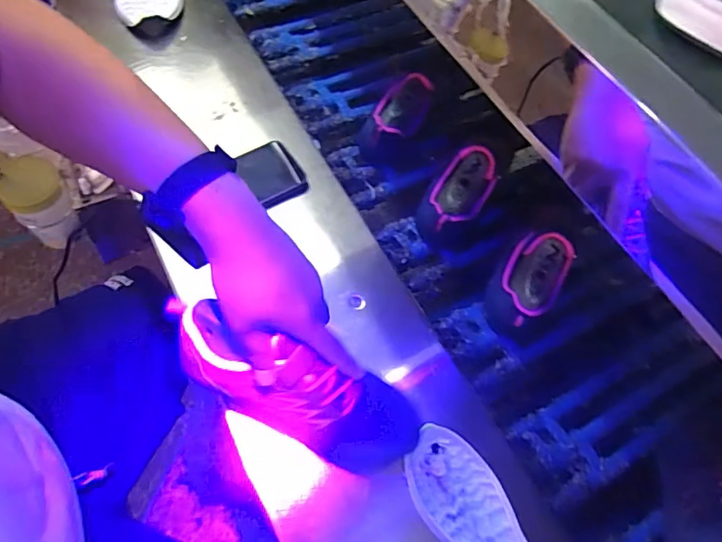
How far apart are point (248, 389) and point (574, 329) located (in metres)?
0.428

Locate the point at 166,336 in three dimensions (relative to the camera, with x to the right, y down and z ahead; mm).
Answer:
(-279, 92, 739)

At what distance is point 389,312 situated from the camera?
2.025ft

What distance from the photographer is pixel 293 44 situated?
86.9 cm

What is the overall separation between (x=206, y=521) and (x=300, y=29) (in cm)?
104.0

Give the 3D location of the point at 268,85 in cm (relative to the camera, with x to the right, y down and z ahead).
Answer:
(-14.0, -28.2, 76.7)

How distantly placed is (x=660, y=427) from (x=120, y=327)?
27.77 inches

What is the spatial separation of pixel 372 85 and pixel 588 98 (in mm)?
372

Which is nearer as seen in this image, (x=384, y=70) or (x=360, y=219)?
(x=360, y=219)

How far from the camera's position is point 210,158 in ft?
1.283

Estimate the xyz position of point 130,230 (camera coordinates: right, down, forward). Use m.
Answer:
(-0.379, -0.067, 0.833)

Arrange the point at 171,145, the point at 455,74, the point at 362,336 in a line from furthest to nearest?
the point at 455,74 → the point at 362,336 → the point at 171,145

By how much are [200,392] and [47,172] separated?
0.728 meters

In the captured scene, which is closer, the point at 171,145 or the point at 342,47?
the point at 171,145

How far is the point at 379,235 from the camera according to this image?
2.300 feet

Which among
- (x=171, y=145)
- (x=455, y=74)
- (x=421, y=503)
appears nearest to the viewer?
(x=171, y=145)

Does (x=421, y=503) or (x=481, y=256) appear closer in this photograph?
(x=421, y=503)

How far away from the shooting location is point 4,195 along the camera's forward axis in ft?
2.096

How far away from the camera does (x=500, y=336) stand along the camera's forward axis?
2.147 ft

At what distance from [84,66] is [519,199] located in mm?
583

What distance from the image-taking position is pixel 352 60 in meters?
0.874

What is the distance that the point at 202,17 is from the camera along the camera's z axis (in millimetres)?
807

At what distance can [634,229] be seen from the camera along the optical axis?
0.574m
